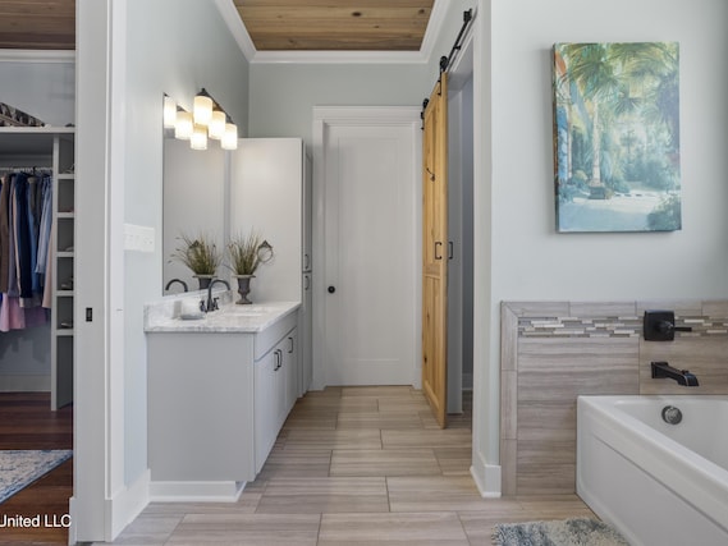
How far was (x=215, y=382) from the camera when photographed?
6.67ft

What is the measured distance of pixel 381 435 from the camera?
111 inches

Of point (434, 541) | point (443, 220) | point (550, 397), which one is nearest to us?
point (434, 541)

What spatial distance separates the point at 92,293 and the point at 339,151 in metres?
2.63

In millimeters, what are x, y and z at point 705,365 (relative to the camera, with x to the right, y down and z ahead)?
(1576, 425, 2060)

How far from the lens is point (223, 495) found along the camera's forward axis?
2034mm

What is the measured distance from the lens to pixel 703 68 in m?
2.06

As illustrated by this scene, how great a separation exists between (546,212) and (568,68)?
648mm

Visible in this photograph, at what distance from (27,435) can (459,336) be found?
9.29ft

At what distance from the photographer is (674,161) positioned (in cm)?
203

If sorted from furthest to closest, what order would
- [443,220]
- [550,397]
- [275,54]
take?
1. [275,54]
2. [443,220]
3. [550,397]

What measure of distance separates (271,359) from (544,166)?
1675mm

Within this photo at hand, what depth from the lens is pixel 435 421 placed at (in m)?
3.06

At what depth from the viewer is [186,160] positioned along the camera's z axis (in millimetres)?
2540

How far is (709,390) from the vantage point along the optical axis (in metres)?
2.05

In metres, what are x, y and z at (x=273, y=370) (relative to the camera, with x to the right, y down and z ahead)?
(-0.49, 0.53, 2.45)

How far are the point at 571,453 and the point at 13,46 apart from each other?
185 inches

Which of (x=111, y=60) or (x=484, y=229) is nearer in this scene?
(x=111, y=60)

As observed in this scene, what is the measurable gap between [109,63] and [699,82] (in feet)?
8.32

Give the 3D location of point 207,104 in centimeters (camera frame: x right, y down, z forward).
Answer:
(-90, -97, 260)

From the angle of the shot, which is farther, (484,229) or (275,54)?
(275,54)

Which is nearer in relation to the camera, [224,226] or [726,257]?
[726,257]

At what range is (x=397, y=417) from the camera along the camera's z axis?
124 inches
